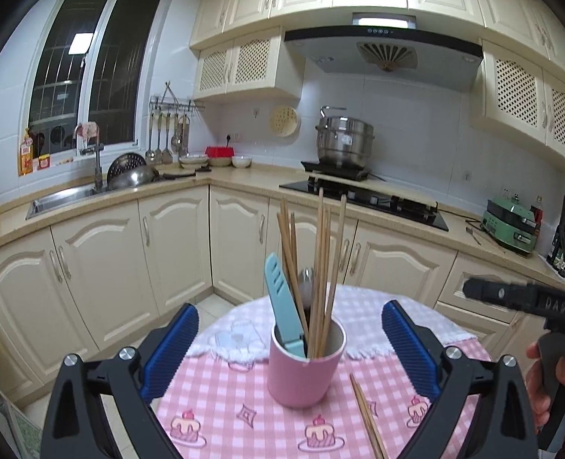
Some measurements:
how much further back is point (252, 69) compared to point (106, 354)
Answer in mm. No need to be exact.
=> 371 mm
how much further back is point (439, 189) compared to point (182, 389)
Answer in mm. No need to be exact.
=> 861 mm
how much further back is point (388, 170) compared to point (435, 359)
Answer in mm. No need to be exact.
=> 1166 mm
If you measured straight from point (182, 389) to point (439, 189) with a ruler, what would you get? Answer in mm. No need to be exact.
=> 1410 mm
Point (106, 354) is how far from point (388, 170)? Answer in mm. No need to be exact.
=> 1864 mm
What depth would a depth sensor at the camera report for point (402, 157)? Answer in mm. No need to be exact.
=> 1159 mm
